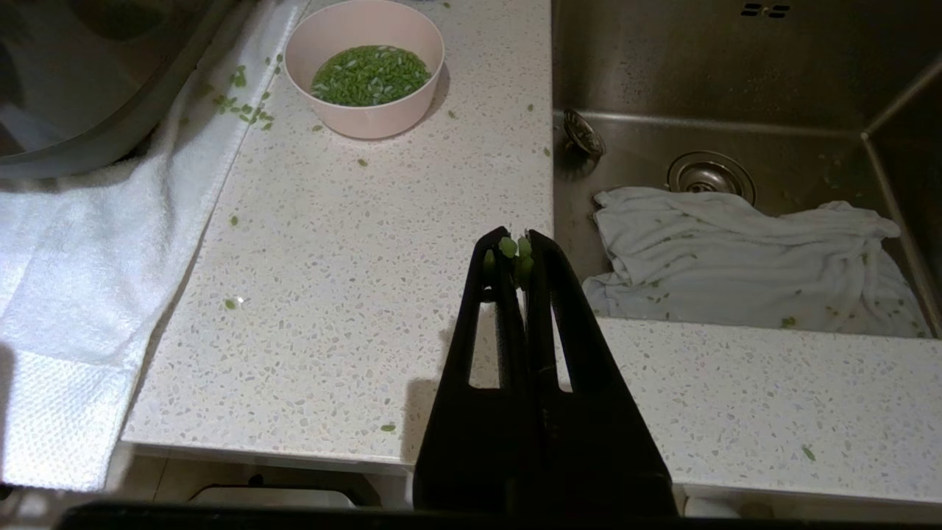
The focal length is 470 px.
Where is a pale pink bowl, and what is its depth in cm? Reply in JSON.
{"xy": [358, 23], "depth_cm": 38.9}
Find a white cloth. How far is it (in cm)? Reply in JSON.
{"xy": [717, 263], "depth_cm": 57.2}
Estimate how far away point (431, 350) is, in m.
0.315
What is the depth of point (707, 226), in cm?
59.0
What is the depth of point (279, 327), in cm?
32.1
